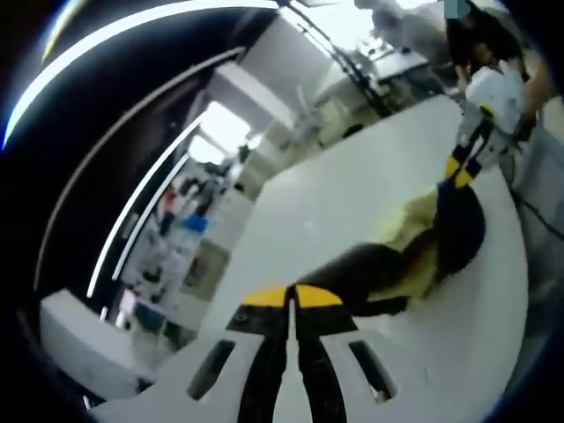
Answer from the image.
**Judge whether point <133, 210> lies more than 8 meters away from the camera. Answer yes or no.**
no

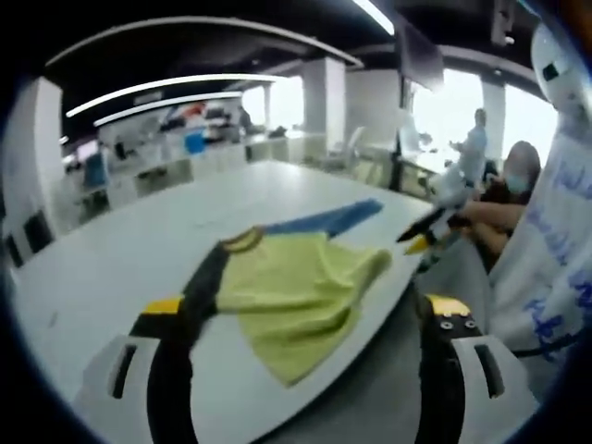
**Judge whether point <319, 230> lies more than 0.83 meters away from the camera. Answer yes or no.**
no

